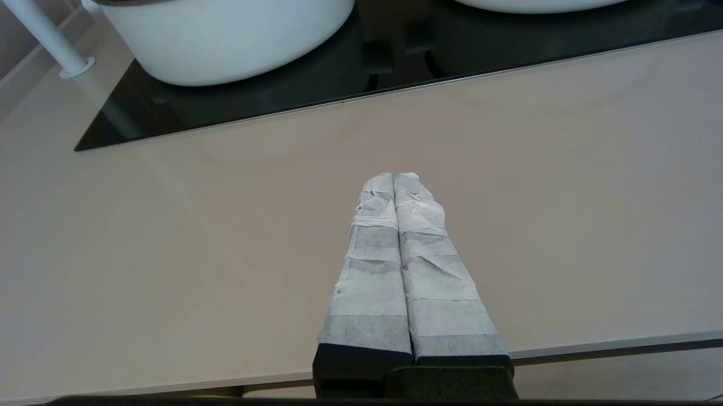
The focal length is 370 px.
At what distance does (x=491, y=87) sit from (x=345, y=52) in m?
0.175

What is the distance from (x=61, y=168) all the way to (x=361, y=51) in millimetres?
350

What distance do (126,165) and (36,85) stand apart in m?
0.313

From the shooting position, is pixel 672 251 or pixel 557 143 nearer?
pixel 672 251

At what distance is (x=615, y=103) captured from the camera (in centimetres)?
29.6

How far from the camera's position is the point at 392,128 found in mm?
329

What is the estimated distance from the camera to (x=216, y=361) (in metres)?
0.224

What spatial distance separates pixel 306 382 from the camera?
0.208m

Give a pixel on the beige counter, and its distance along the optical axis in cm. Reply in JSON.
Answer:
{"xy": [170, 254], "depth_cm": 28.5}

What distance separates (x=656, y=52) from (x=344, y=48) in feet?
1.007

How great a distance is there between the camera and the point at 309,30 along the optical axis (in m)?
0.403

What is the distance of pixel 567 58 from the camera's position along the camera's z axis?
34.2 centimetres

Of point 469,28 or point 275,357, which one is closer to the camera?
point 275,357

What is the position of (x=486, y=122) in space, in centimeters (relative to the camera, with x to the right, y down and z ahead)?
(10.5, -7.2, 31.0)

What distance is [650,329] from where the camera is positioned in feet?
0.626

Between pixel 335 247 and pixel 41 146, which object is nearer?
pixel 335 247

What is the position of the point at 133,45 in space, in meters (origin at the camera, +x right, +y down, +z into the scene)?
(-0.260, -0.185, 0.414)

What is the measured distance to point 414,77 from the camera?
0.368 m
